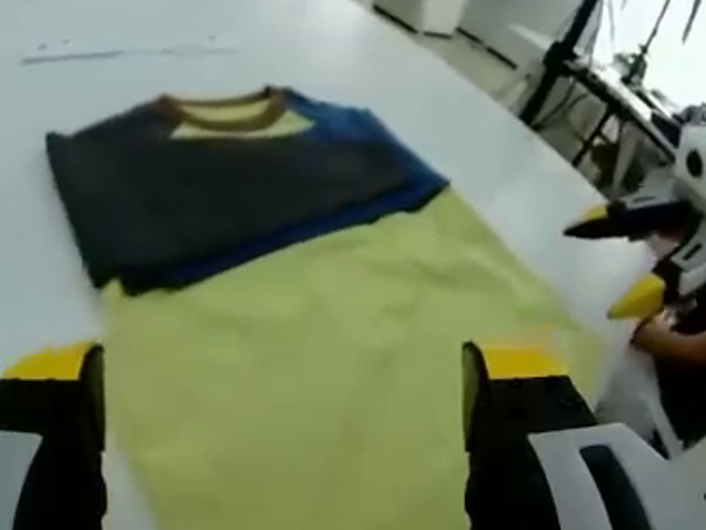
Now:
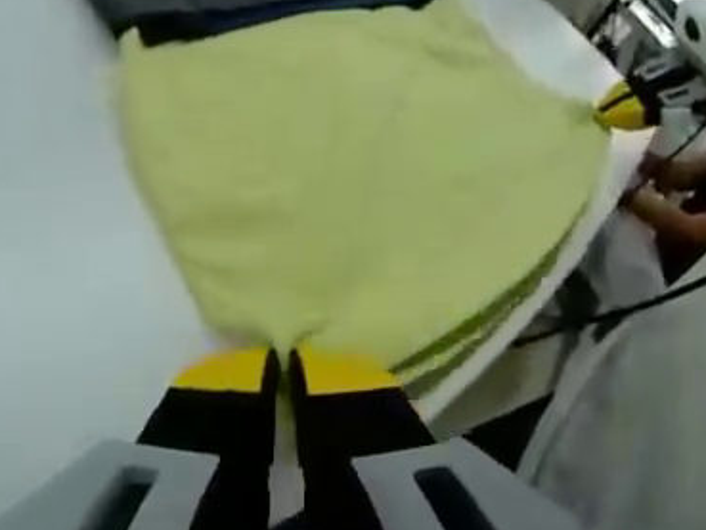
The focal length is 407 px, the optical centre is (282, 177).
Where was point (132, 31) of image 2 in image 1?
[113, 282]
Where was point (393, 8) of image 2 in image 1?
[393, 216]
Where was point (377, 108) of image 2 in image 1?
[369, 365]
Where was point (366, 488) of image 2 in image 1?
on the gripper
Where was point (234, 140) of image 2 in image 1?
[222, 424]
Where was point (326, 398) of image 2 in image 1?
on the gripper
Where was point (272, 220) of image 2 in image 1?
[258, 506]
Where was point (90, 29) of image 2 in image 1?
[72, 266]
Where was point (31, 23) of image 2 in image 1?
[11, 245]
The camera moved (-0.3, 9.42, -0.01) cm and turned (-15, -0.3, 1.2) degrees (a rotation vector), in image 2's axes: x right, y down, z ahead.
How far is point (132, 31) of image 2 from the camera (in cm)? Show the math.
Match in image 1: (113, 282)
Lens distortion: too large to triangulate
Depth ~ 22.2 cm
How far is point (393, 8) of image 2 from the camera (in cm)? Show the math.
Match in image 1: (393, 216)
Lens distortion: too large to triangulate
Depth ~ 33.1 cm
